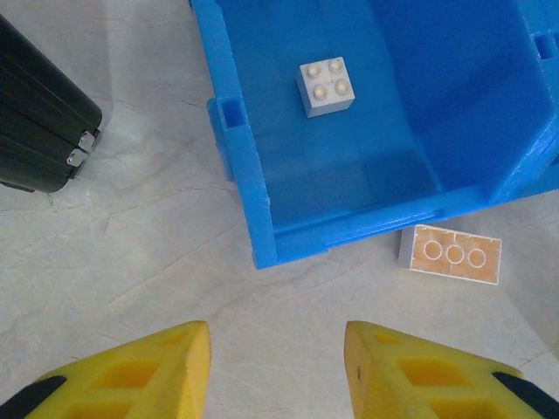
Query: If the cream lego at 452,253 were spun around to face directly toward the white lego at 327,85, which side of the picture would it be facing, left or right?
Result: Left
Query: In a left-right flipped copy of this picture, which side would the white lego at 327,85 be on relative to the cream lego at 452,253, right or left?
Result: Right
